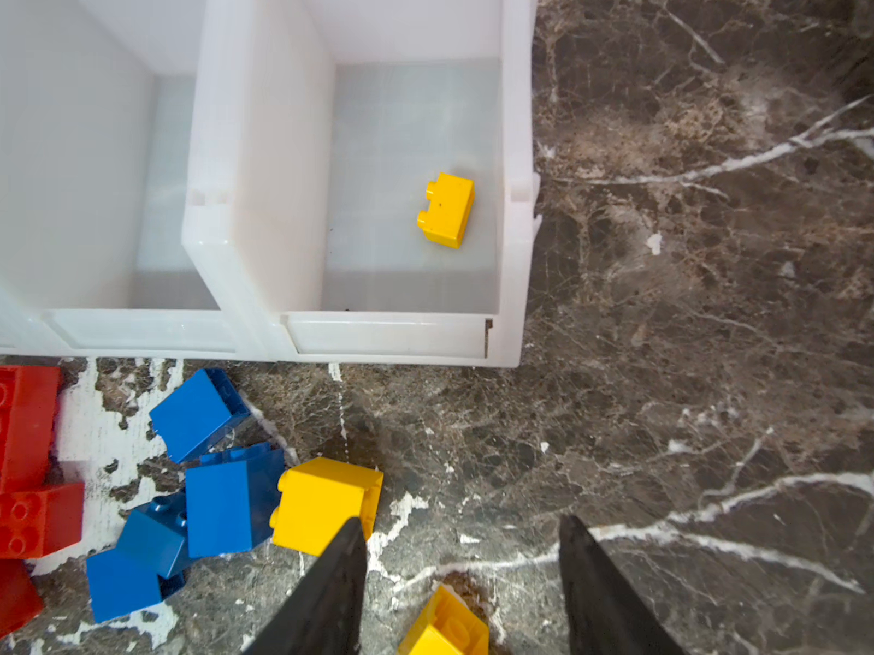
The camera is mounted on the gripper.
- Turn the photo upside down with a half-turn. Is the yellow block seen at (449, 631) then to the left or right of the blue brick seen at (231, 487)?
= left
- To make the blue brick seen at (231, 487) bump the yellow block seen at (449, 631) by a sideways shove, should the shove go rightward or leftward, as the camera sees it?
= rightward
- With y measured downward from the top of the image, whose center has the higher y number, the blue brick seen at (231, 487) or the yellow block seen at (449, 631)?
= the yellow block
